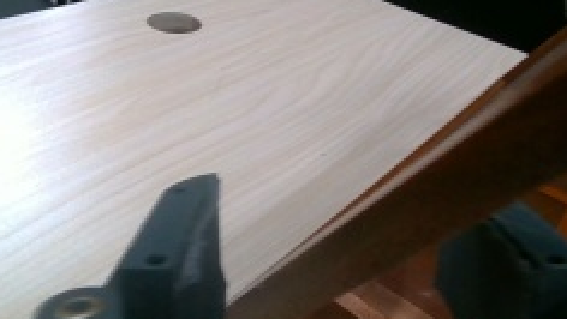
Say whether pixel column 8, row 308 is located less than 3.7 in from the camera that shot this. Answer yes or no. No.
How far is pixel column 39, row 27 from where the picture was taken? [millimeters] Around 438 mm.
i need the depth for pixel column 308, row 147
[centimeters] The camera is 34.7 cm from pixel column 308, row 147.
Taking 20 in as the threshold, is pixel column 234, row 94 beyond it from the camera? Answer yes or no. No.
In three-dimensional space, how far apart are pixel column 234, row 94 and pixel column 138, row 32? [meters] They're about 0.127 m apart.
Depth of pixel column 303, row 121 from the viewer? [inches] It's 14.7 in away.
